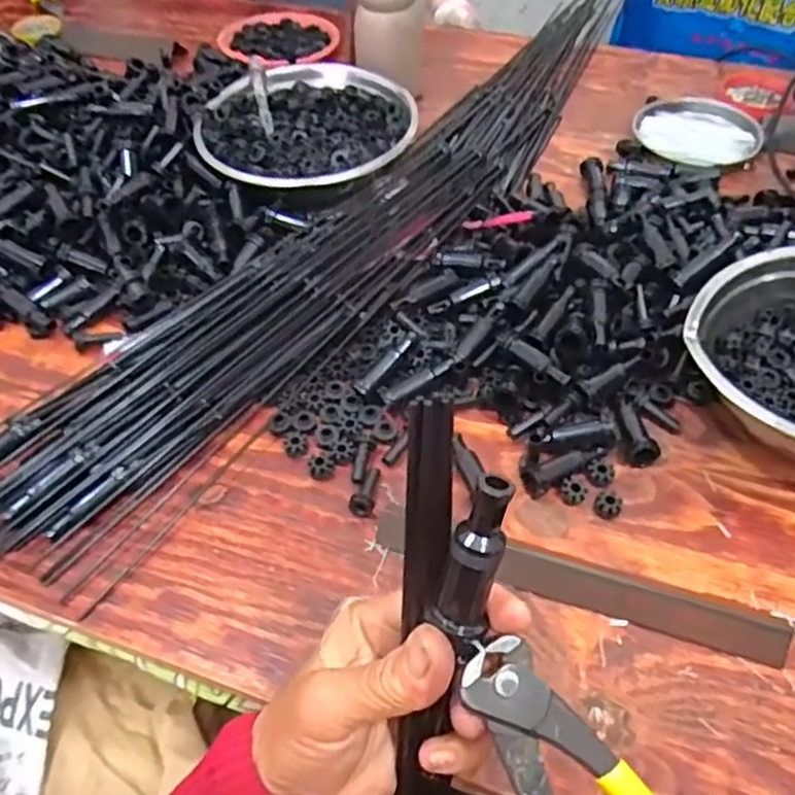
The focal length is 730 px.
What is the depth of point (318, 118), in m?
0.733
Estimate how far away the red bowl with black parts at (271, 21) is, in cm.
99.6
